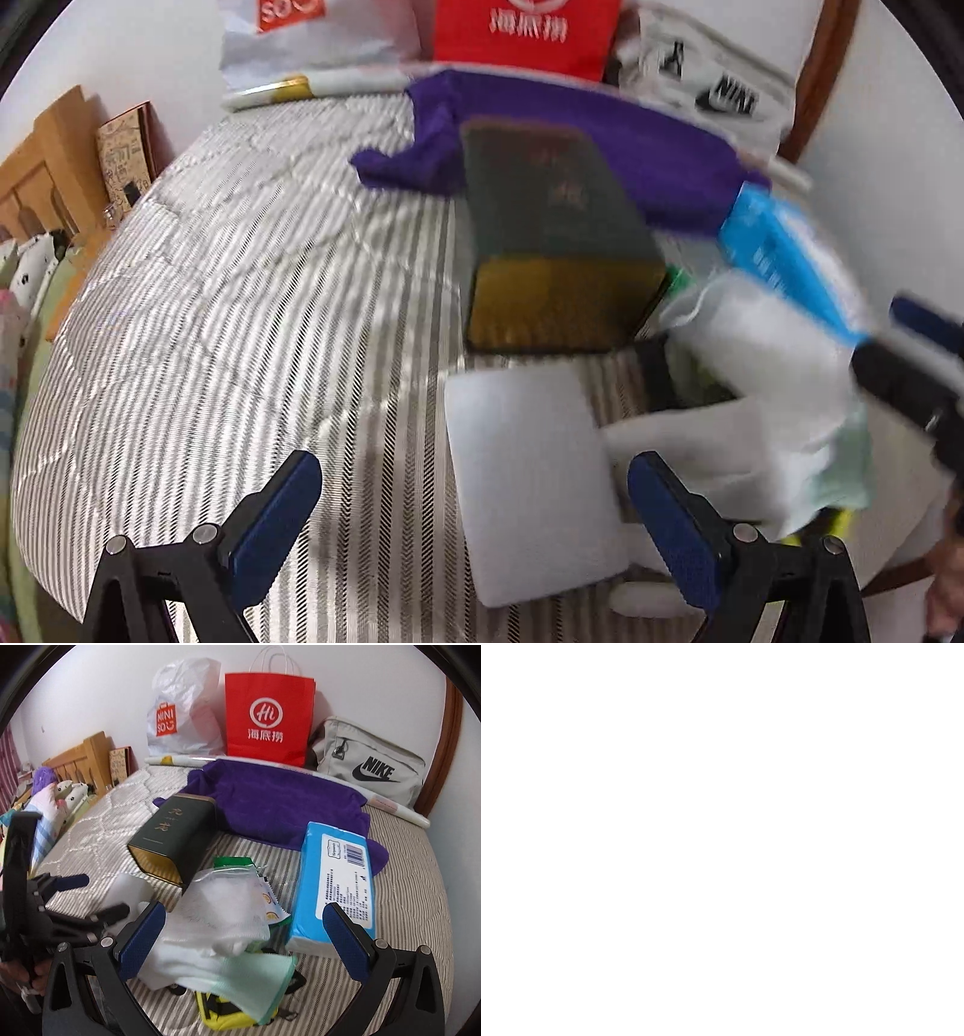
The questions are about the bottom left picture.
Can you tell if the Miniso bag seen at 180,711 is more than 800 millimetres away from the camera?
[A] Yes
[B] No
B
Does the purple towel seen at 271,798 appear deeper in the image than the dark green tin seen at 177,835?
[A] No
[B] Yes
B
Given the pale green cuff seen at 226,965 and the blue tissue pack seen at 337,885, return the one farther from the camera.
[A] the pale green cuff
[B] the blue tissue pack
B
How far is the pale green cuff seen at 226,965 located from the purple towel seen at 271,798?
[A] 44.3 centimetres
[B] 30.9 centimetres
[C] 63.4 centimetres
B
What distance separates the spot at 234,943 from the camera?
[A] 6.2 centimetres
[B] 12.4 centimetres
B
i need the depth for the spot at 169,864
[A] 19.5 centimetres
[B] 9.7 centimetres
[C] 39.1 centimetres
A
